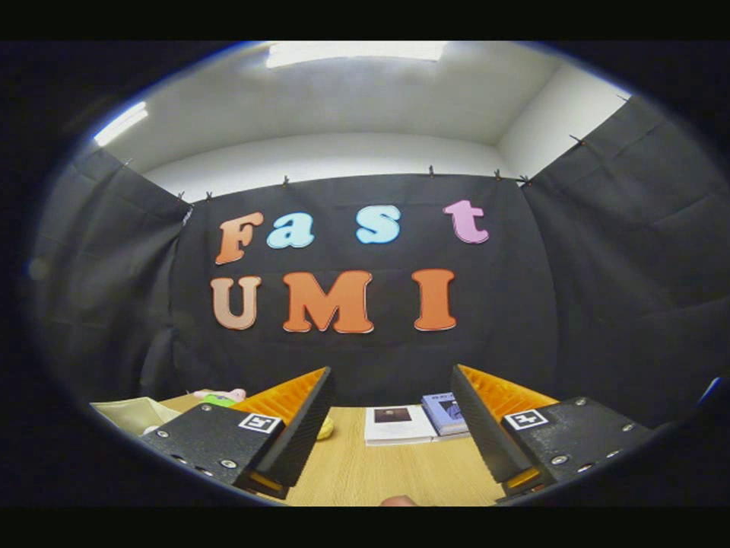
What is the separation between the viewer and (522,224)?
0.952 meters

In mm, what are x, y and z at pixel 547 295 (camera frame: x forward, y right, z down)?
(860, 781, 100)

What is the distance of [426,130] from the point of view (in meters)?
2.094

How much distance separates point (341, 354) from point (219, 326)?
1.780 feet

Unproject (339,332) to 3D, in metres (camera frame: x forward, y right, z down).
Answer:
(0.848, -0.092, 0.232)

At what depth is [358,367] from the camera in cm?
80.2

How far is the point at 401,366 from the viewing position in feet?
2.619

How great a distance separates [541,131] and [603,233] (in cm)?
165.2

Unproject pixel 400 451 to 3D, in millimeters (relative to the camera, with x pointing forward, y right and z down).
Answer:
(435, 67, 474)

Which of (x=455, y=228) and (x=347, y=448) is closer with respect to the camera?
(x=347, y=448)

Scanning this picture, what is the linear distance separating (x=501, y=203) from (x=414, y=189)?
420 mm

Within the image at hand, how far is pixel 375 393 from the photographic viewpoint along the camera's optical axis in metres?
0.772

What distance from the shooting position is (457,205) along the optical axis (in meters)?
0.993

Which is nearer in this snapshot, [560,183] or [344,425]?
[344,425]

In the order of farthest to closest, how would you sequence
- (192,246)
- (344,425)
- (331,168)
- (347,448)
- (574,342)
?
1. (331,168)
2. (192,246)
3. (574,342)
4. (344,425)
5. (347,448)

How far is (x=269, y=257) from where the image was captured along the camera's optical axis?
3.143 ft

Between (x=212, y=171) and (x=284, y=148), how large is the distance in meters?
0.732

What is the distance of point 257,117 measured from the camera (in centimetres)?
168.7

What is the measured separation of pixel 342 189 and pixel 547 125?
2.031m

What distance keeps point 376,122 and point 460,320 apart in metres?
2.210

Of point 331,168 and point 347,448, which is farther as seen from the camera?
point 331,168

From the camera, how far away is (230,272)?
956mm

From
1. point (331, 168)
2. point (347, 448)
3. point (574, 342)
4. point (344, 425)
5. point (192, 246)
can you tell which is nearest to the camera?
point (347, 448)
